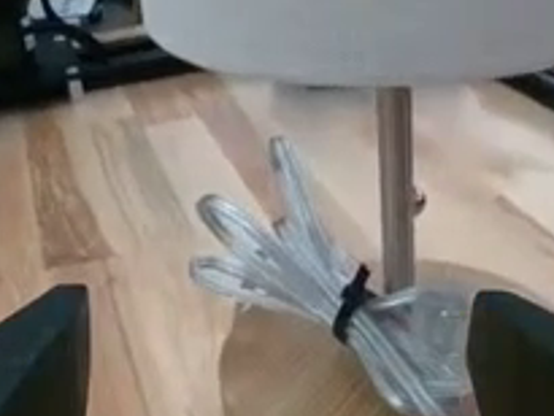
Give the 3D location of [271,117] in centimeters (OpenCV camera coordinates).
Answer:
(-0.6, -6.9, 66.5)

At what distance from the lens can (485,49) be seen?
212mm

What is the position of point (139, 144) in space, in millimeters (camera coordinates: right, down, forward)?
(-102, -47, 635)

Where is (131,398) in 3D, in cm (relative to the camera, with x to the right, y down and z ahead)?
(-6.5, 8.4, 38.4)

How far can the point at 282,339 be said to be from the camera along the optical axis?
35.1cm

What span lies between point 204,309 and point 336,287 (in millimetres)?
136

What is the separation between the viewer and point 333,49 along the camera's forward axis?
21.4cm

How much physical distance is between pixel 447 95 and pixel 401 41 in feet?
1.566

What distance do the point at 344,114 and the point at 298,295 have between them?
1.138ft

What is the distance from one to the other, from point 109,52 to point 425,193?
36.9 cm

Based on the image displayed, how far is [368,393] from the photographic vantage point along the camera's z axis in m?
0.318

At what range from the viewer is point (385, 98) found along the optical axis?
291 millimetres

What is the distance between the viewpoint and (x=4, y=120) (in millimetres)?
702

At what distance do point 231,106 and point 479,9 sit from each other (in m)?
0.490

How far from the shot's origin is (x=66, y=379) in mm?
91

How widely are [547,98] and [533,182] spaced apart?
130 millimetres

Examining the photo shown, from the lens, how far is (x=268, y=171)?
0.582 meters

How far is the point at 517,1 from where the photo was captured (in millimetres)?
208
